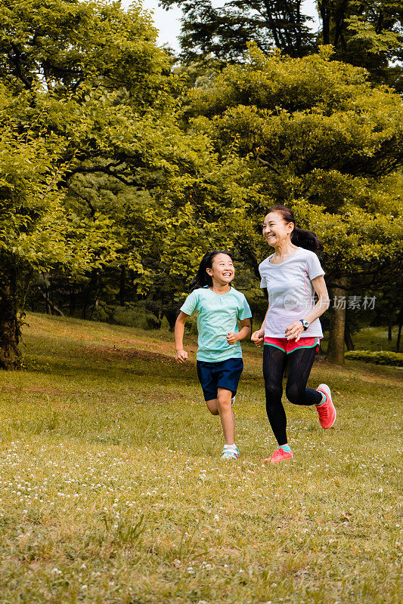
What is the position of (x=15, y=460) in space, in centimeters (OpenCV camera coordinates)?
(-167, 143, 531)

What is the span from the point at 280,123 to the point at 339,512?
13.6m

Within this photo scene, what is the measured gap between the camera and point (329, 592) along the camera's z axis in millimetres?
3041

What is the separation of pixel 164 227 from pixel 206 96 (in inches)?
228

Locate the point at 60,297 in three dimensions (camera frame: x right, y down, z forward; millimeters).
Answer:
(-9971, -293, 41781)

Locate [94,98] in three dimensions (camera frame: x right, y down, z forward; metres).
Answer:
(-2.64, -5.01, 14.57)

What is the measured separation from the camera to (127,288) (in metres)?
42.2

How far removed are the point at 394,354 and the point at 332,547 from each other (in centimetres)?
3347

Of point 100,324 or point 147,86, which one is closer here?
point 147,86

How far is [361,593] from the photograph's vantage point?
302 centimetres

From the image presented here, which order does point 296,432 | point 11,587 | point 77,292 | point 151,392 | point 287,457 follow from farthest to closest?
point 77,292
point 151,392
point 296,432
point 287,457
point 11,587

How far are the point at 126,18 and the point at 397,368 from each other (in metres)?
23.5

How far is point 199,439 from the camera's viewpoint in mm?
8125

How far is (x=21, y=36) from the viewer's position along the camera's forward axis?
46.2 ft

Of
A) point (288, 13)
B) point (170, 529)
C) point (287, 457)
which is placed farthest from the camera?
point (288, 13)

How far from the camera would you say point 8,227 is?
11242 mm

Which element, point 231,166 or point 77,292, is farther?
point 77,292

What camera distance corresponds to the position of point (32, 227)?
1170 centimetres

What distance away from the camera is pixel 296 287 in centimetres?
584

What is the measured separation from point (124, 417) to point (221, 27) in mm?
16344

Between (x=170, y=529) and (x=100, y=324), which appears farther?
(x=100, y=324)

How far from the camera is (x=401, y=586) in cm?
313

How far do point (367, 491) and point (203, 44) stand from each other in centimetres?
2000
